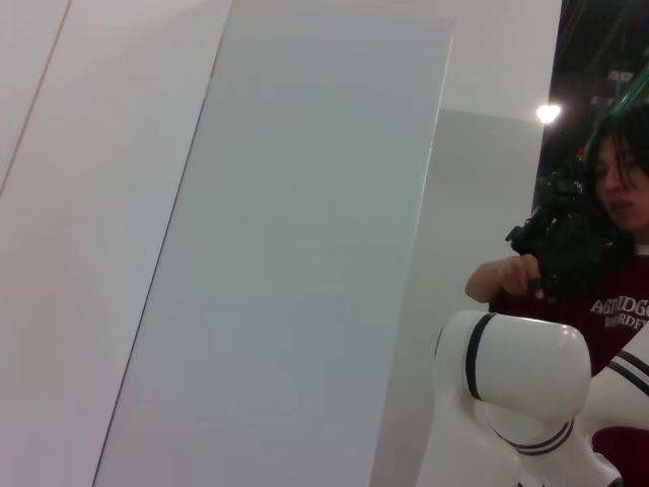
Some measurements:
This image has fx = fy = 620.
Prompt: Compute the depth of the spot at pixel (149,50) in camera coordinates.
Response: 846 millimetres

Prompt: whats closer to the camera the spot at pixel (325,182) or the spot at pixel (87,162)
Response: the spot at pixel (87,162)

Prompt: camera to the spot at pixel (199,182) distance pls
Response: 1000 millimetres

